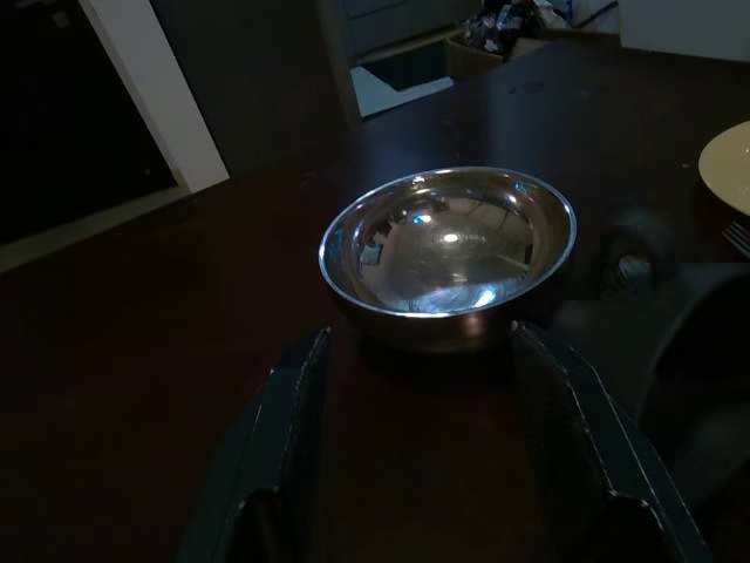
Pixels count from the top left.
breadth of the steel bowl at 450,252 - 0.15 m
the steel bowl at 450,252 distance from viewpoint - 0.34 m
